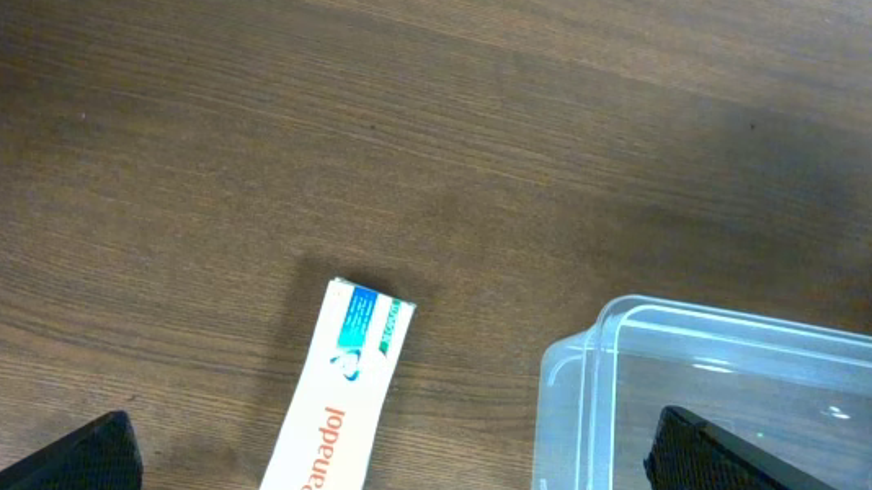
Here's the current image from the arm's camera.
Aligning with the box at (312, 481). Lateral correction? Vertical correction, in cm? Reply in plain English.
Answer:
Shift 4.5 cm to the left and 15.4 cm down.
Is the gripper currently to the right of the container at (810, 389), so that it must move left?
Answer:
No
How much more must the gripper move forward for its fingers to be level with the box at (312, 481), in cm? Reply in plain English.
Answer:
12.1 cm or so.
Forward distance along the gripper's axis, fingertips to the container at (810, 389), in cm? Reply in plain English.
Answer:
20.7 cm ahead.
